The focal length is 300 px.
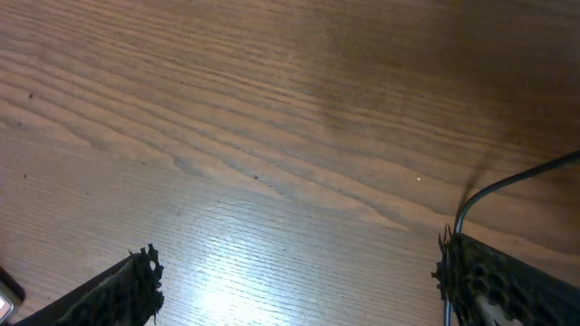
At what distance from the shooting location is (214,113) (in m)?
0.26

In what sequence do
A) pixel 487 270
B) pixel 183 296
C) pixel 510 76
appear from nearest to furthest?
pixel 487 270, pixel 510 76, pixel 183 296

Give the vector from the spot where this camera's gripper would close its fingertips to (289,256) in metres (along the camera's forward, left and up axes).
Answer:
(0.159, -0.002, -0.047)

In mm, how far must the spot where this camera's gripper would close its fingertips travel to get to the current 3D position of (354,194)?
163

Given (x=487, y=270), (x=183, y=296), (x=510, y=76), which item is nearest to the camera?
(x=487, y=270)

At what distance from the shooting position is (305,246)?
25.2 cm

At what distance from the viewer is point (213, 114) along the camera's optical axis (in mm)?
255

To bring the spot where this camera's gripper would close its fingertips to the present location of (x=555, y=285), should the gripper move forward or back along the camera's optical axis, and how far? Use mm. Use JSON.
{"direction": "back", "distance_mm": 35}

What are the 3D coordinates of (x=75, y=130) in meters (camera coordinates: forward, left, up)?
(0.266, 0.193, 0.028)

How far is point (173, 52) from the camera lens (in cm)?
25.6

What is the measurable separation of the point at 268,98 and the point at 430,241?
0.593 ft

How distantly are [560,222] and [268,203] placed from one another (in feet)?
0.78

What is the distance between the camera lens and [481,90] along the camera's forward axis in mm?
236

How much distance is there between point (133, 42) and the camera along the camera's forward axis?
0.26m

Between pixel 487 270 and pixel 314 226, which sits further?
pixel 314 226

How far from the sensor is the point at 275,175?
0.25 meters

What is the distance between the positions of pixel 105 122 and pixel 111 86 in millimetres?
33

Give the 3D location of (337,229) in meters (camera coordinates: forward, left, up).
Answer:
(0.250, -0.043, -0.058)

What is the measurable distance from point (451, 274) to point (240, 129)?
0.20 m

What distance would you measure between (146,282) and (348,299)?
206 millimetres

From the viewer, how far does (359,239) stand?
0.25m

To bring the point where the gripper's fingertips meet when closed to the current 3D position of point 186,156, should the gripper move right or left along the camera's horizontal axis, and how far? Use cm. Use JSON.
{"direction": "left", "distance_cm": 8.9}

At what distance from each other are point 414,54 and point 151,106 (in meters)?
0.23

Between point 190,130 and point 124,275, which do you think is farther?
point 190,130

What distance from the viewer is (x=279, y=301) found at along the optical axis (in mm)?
256

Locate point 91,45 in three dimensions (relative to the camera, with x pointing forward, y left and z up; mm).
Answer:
(262, 176, 104)
